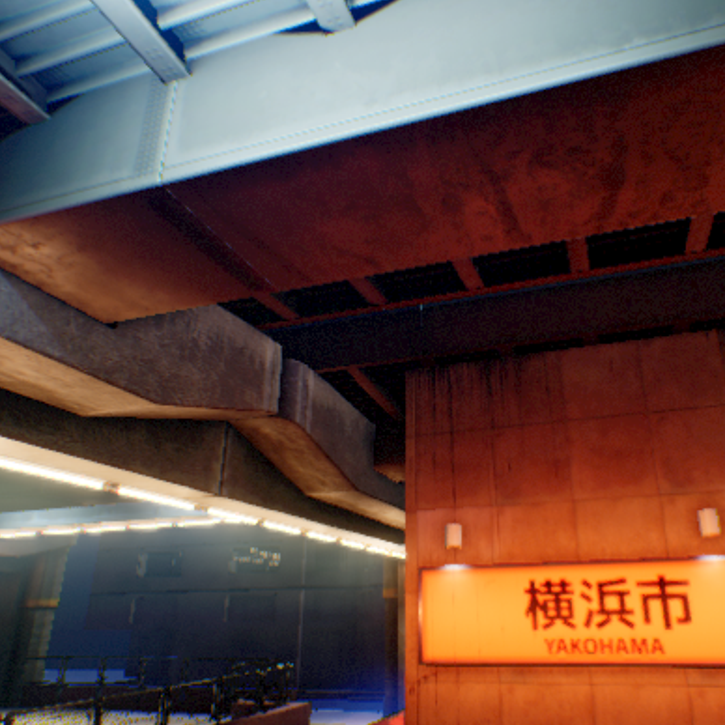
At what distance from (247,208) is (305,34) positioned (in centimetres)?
168

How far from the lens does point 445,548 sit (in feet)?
36.3

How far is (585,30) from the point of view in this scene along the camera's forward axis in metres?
4.54

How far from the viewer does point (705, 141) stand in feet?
15.9

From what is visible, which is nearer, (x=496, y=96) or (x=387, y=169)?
(x=496, y=96)

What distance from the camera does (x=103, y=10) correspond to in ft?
18.6

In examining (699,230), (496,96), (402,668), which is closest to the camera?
(496,96)

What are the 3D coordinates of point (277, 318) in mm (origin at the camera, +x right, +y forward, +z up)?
(-1542, 11727, 806)

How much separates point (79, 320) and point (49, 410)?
1.90 meters

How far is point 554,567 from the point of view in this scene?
32.7 feet

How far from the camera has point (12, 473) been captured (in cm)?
2142

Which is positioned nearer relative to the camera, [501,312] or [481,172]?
[481,172]

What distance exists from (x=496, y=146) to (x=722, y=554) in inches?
316

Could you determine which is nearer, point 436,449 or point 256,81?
point 256,81

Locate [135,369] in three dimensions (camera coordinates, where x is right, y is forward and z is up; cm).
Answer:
(-308, 874, -12)

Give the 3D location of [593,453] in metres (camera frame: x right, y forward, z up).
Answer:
(4.31, 10.58, -1.69)

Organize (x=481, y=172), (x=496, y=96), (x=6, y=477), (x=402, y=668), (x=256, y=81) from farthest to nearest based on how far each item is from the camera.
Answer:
(x=402, y=668), (x=6, y=477), (x=256, y=81), (x=481, y=172), (x=496, y=96)

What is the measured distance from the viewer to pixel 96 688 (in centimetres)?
2918

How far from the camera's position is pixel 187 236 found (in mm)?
6581

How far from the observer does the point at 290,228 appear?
6.36m

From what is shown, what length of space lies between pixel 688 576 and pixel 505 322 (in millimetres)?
5914

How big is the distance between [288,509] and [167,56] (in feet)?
35.2

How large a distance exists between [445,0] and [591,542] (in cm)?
858
